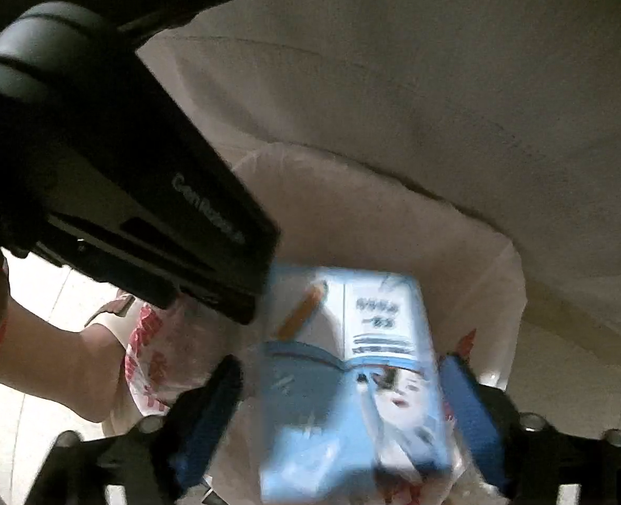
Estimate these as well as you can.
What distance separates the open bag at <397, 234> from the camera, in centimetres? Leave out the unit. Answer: 23.8
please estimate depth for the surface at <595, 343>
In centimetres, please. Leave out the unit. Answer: 32.9
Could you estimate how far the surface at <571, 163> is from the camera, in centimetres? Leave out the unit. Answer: 9.1
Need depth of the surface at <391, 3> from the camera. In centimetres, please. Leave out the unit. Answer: 7.4
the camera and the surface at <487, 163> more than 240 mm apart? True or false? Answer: false
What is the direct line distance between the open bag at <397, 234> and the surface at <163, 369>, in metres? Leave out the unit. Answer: 0.201
